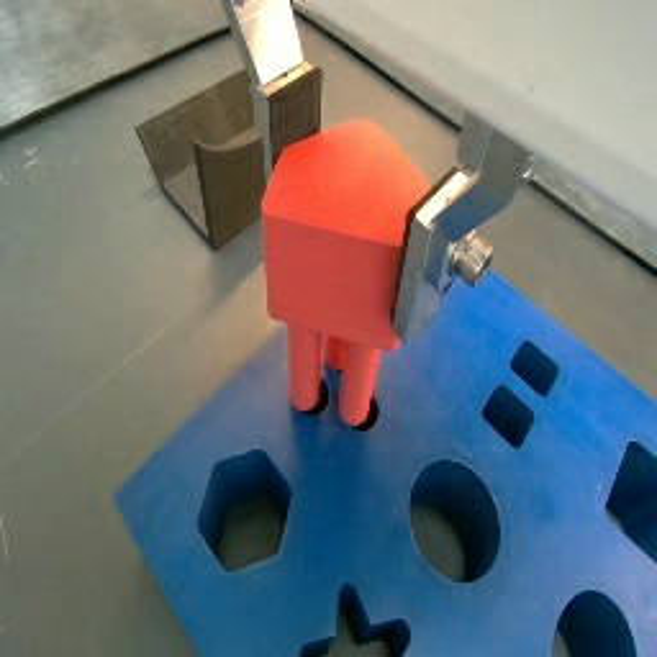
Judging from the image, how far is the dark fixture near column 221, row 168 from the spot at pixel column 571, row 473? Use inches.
The distance is about 10.2 inches.
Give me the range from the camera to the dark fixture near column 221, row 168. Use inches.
The camera is 11.4 inches from the dark fixture near column 221, row 168.
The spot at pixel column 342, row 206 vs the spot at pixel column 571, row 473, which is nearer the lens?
the spot at pixel column 342, row 206
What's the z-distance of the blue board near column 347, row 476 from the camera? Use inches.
Estimated at 7.6 inches.
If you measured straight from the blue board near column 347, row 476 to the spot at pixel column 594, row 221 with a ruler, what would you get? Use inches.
Straight line: 12.2 inches.
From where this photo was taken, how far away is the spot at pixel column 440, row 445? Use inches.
Approximately 8.0 inches.
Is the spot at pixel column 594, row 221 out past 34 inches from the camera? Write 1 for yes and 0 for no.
0
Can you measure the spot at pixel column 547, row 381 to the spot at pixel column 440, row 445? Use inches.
Looks like 3.3 inches.
